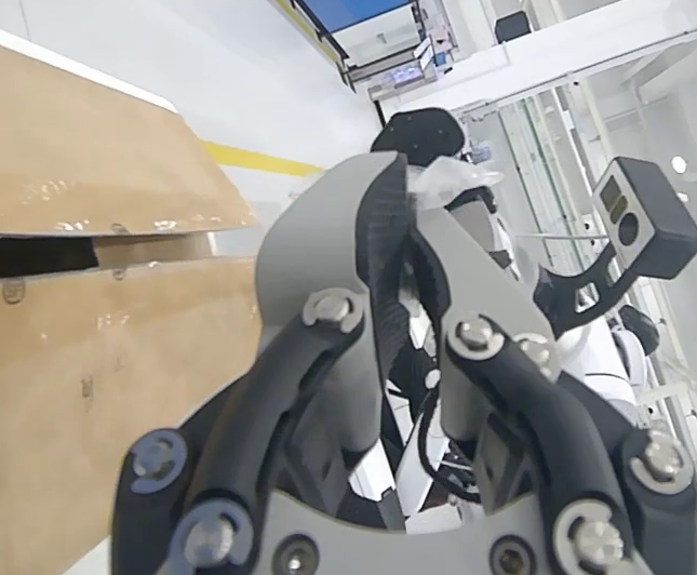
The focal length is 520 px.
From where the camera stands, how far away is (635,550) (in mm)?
64

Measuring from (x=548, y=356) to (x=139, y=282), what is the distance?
9.20 inches

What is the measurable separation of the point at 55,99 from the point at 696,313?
7.779m

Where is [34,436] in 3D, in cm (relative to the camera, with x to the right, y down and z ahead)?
(-11.6, 5.4, 21.2)

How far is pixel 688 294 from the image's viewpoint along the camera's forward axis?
6.426m

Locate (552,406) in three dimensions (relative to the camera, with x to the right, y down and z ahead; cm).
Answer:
(3.0, 1.8, 7.7)

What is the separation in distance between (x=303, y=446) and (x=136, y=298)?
8.27 inches

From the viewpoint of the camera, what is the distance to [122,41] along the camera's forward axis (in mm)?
1732

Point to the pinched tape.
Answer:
(458,177)

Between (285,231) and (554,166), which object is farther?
(554,166)

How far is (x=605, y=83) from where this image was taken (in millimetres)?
6425

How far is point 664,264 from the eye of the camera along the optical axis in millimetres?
249

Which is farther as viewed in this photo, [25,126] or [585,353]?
[585,353]

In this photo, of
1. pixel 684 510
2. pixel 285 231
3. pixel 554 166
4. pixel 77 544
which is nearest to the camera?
pixel 684 510

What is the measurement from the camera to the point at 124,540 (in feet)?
0.242

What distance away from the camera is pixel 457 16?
5938 millimetres

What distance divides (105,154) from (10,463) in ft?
0.522

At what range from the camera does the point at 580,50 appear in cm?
465.4
